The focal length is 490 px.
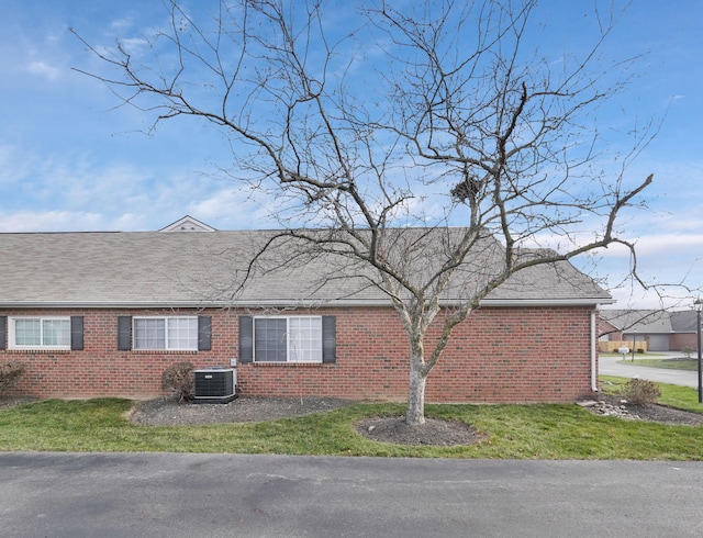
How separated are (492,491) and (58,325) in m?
11.3

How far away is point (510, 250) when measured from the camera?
7980mm

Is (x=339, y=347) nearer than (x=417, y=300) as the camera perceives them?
No

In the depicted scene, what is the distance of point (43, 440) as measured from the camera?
8.21m

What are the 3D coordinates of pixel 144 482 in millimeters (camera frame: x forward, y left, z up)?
(6242, 2621, -2704)

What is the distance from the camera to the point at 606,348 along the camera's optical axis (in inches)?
1969

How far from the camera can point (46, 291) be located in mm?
12641

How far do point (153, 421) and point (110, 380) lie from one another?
317 centimetres

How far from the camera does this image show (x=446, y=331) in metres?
8.66

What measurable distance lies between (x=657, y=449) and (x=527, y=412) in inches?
105

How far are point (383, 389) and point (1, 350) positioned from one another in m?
9.62

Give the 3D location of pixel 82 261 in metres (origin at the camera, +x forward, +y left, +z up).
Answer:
(14.67, 7.99, 0.21)

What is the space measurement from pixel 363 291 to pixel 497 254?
13.2 feet

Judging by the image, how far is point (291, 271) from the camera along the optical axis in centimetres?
1336

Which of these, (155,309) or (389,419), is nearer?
(389,419)

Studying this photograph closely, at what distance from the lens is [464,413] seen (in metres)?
10.0

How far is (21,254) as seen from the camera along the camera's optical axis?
15.3m

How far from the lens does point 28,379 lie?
12297mm

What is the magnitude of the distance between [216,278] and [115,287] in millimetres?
2561

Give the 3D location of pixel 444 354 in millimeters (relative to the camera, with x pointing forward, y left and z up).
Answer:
(11664, -2195, -2013)

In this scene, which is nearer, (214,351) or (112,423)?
(112,423)
